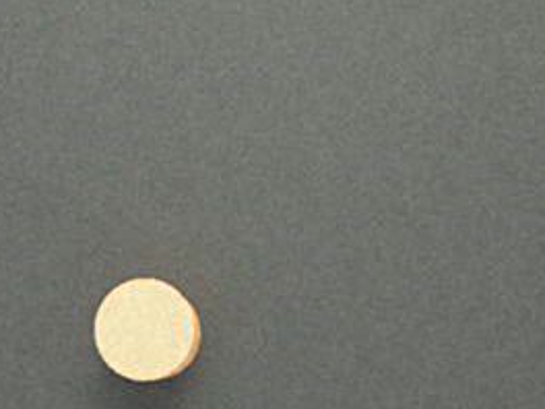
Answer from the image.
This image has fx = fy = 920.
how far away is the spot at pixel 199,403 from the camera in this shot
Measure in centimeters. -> 25.9 centimeters
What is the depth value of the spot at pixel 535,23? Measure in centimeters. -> 28.1 centimeters
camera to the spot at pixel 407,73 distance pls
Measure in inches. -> 10.9 inches
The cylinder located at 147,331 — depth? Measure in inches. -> 9.1 inches
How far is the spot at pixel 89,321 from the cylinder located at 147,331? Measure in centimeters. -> 3.7 centimeters
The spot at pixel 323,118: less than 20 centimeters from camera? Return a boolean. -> False
